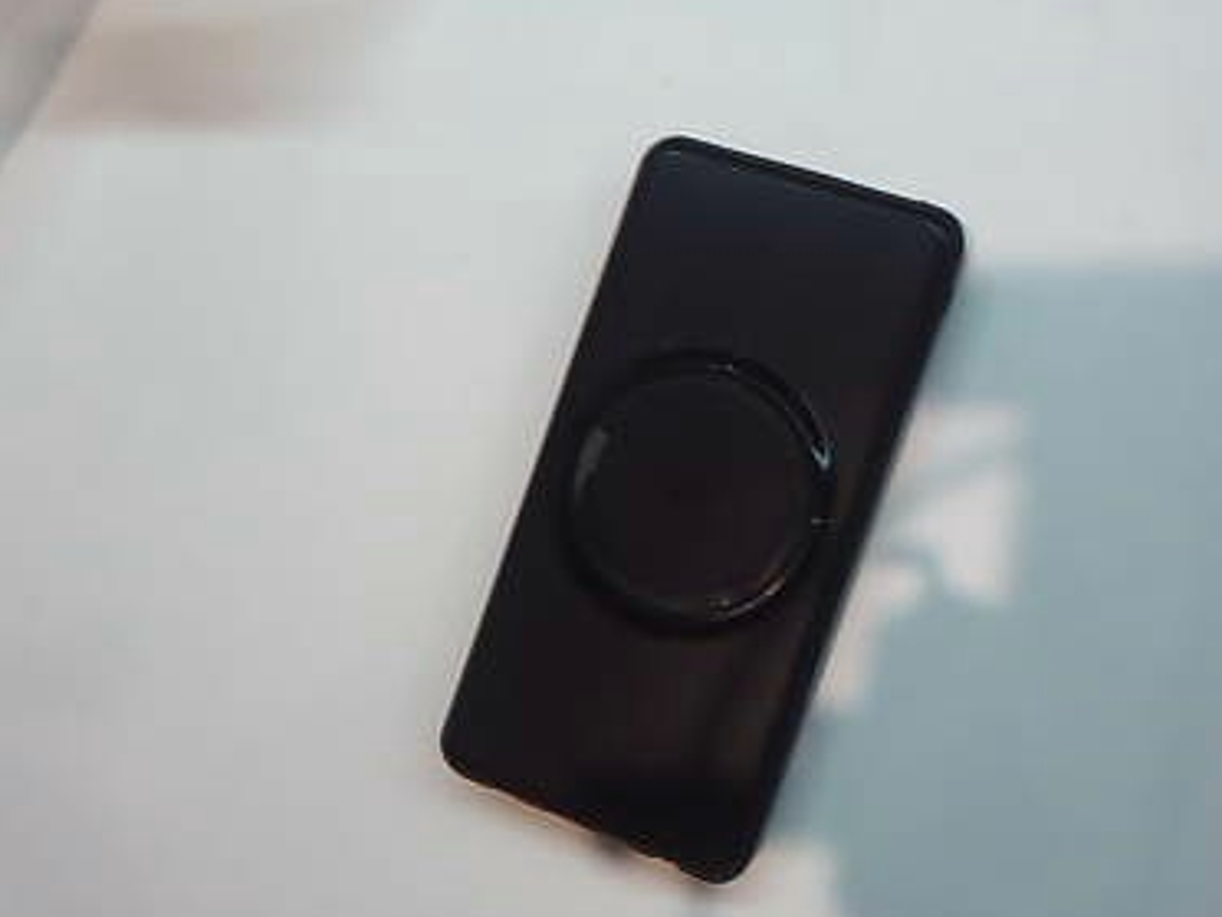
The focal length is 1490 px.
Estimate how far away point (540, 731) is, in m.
0.304
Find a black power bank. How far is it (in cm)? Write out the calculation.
Location: (770, 300)
Edges: (587, 824), (814, 175)
Apparent size = √((814 - 587)² + (824 - 175)²) = 688 px
Actual size ≈ 13.8 cm
Depth = focal length × actual size / apparent size = 1490 × 13.8 / 688 = 29.9 cm
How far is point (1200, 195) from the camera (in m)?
0.296
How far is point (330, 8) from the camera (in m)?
0.349
